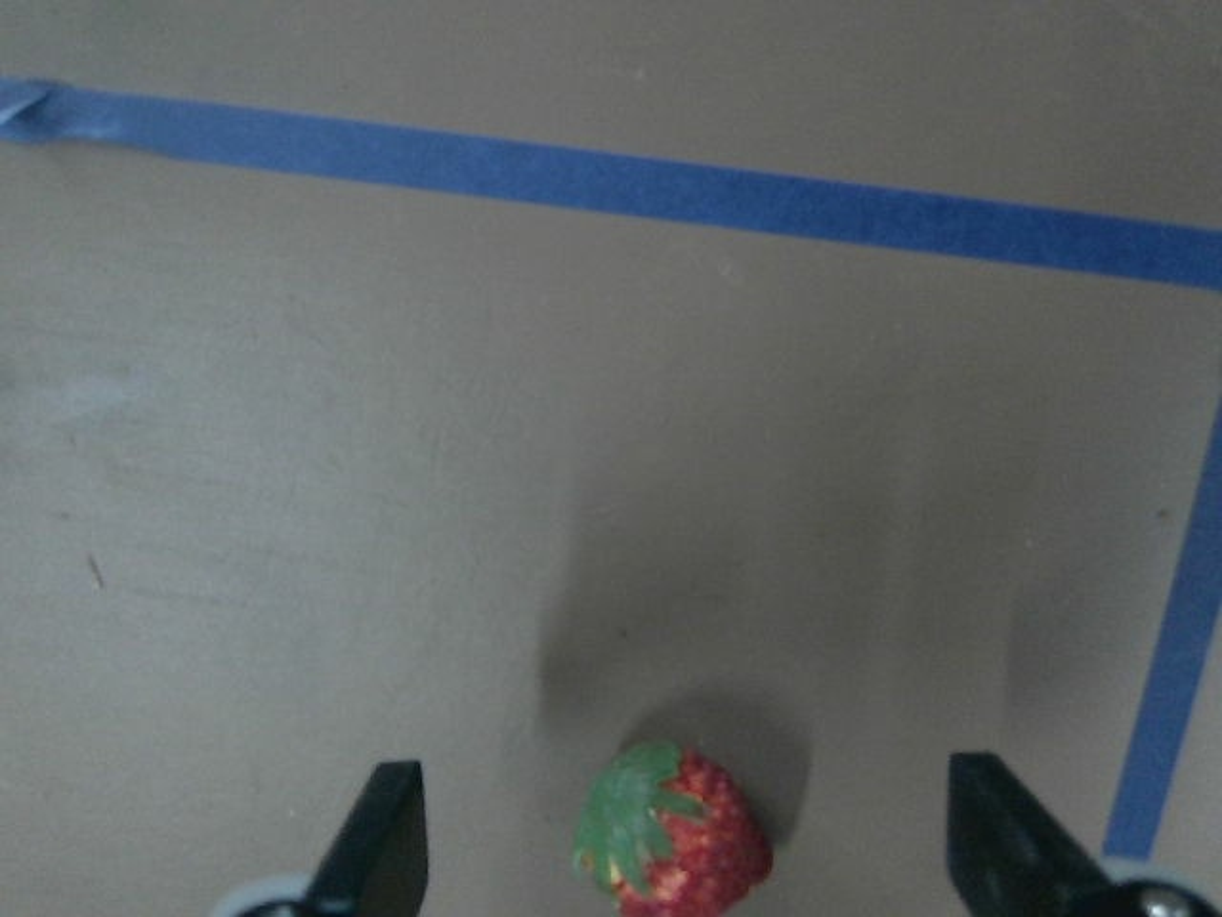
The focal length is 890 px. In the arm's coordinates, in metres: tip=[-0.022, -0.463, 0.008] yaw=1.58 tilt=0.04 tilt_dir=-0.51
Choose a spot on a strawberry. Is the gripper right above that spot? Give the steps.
Strawberry: at (673, 841)
Spot straight below the gripper: (681, 780)
Error right in the image ≈ -0.002 m
Error up in the image ≈ -0.004 m
Image right, in the arm's axes = (cos(yaw), sin(yaw)) = (cos(1.58), sin(1.58)) = (-0.009, 1.000)
Image up, in the arm's axes = (-sin(yaw), cos(yaw)) = (-1.000, -0.009)
Move = error right × image right + error up × image up = -0.002 × (-0.009, 1.000) + (-0.004) × (-1.000, -0.009) = (0.004, -0.002) m
Target = tip + move = (-0.022, -0.463) + (0.004, -0.002) = (-0.018, -0.465) m
Distance to move = √(0.004² + (-0.002)²) = 0.004 m
Lined up (within 0.02 m)? 0.004 < 0.02, so yes
